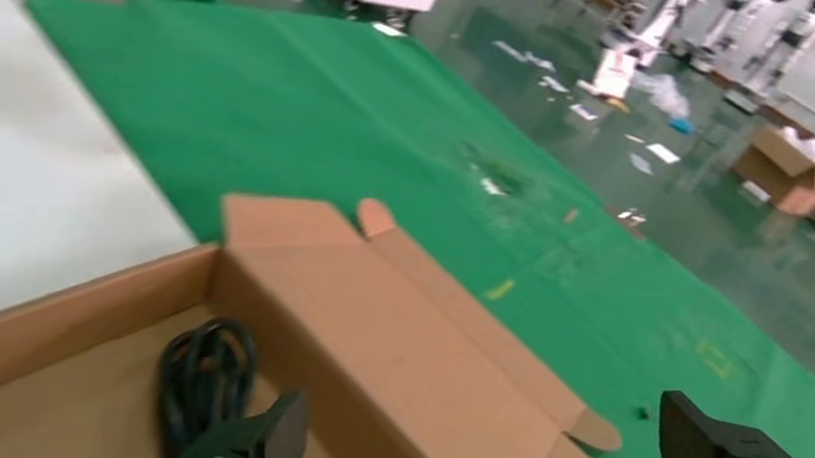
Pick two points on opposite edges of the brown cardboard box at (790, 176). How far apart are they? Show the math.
Actual span ~ 40.3 cm
Edges: (772, 203), (806, 155)
Span in the image = sqrt((806 - 772)**2 + (203 - 155)**2) = 59 px
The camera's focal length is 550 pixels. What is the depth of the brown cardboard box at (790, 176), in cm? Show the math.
Distance from the camera = focal length * actual span / span in the image = 550 * 40.3 / 59 = 375.7 cm
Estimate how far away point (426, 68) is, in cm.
93.0
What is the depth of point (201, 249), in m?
0.340
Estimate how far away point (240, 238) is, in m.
0.362
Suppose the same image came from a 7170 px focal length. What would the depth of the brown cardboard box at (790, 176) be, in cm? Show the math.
Distance from the camera = focal length * actual span / span in the image = 7170 * 40.3 / 59 = 4897.5 cm
